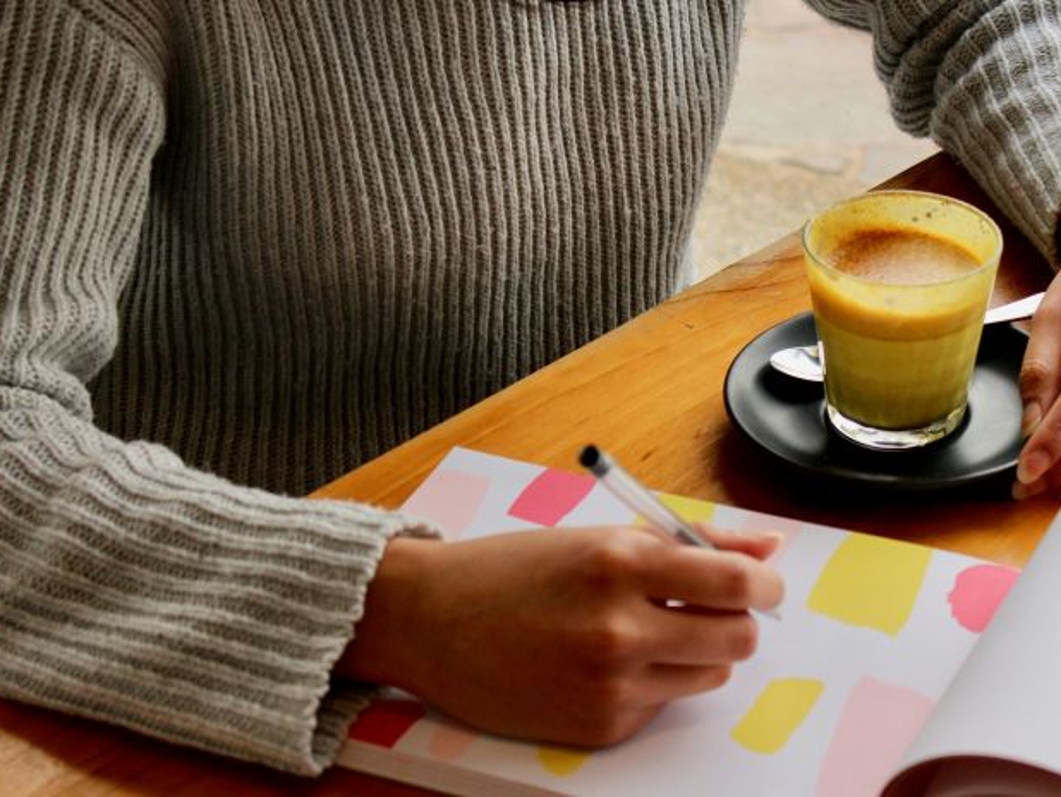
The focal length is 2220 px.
<question>How wide do my fingers need to spread to hold the pen?
(A) 1 centimeter
(B) 2 centimeters</question>
<answer>(A) 1 centimeter</answer>
<question>Measure longest side of the metal spoon.
(A) 8 centimeters
(B) 13 centimeters</question>
<answer>(B) 13 centimeters</answer>
<question>Next, the distance between the metal spoon at (x=814, y=365) and the black saucer at (x=845, y=461).
(A) 4 centimeters
(B) 5 centimeters
(C) 8 centimeters</question>
<answer>(C) 8 centimeters</answer>
<question>need width of the clear glass cup
(A) 36 centimeters
(B) 16 centimeters
(C) 7 centimeters</question>
<answer>(C) 7 centimeters</answer>
<question>How long is it, the clear glass cup?
(A) 11 centimeters
(B) 6 centimeters
(C) 22 centimeters</question>
<answer>(A) 11 centimeters</answer>
<question>The black saucer length?
(A) 34 centimeters
(B) 13 centimeters
(C) 21 centimeters</question>
<answer>(B) 13 centimeters</answer>
